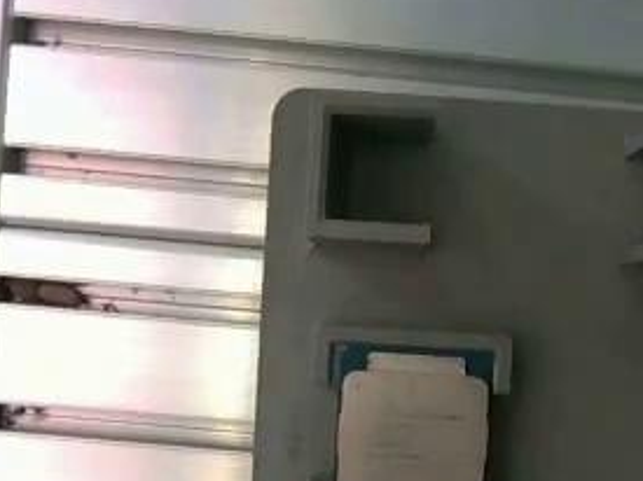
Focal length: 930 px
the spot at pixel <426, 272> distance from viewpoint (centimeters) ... 28.1
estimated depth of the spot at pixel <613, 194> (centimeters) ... 27.9
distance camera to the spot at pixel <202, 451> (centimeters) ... 28.7
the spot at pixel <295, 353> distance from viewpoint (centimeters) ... 28.1
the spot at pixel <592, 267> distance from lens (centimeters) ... 27.8
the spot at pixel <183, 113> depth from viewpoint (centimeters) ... 29.4
